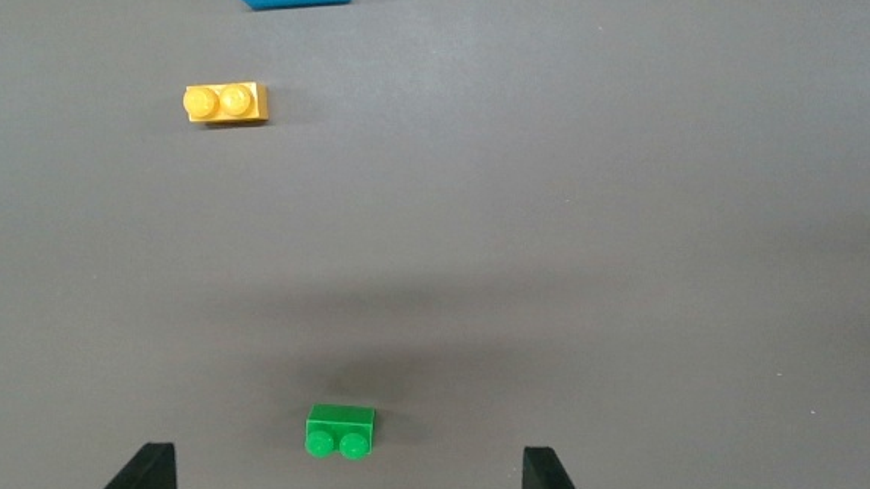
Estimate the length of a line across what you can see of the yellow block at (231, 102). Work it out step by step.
Real span: about 6.9 cm
Edge pixels: (184, 104), (265, 101)
Span in pixels = sqrt((265 - 184)^2 + (104 - 101)^2) = 81 px
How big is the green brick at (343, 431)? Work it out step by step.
Real span: about 6.3 cm
Edge pixels: (306, 429), (372, 434)
Span in pixels = sqrt((372 - 306)^2 + (434 - 429)^2) = 66 px
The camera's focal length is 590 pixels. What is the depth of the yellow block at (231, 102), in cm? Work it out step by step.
Depth = focal length * real span / span in pixels = 590 * 6.9 / 81 = 50.3 cm
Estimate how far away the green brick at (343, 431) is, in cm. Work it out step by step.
Depth = focal length * real span / span in pixels = 590 * 6.3 / 66 = 56.3 cm
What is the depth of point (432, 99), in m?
0.547
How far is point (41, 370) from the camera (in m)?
0.594
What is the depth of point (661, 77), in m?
0.538
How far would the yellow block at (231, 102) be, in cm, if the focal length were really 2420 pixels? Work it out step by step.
Depth = focal length * real span / span in pixels = 2420 * 6.9 / 81 = 206.1 cm
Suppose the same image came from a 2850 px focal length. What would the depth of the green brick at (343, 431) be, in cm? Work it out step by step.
Depth = focal length * real span / span in pixels = 2850 * 6.3 / 66 = 272.0 cm
